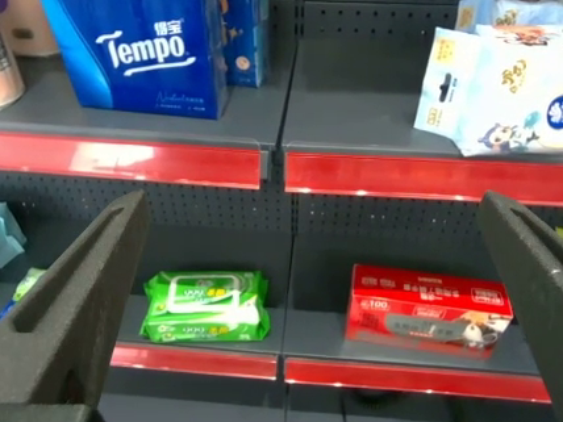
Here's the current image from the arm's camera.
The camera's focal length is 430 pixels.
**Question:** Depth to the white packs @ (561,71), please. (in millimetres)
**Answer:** About 364 millimetres

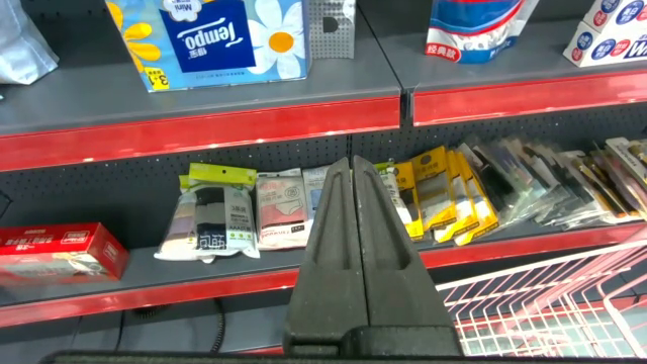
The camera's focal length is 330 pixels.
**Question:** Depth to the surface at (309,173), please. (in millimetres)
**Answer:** About 822 millimetres

